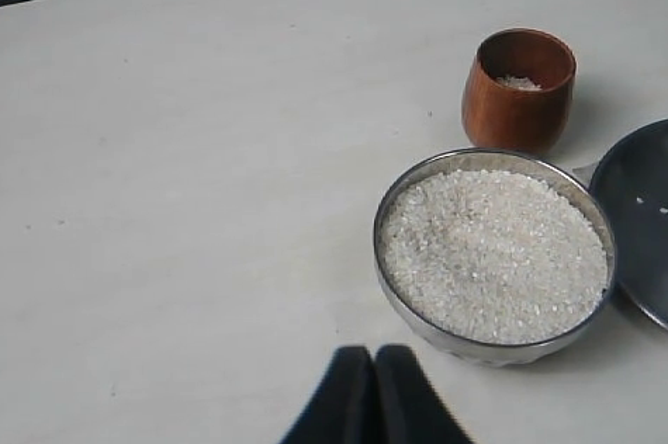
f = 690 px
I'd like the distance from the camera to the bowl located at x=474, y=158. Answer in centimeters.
44cm
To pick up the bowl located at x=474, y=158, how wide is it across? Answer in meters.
0.14m
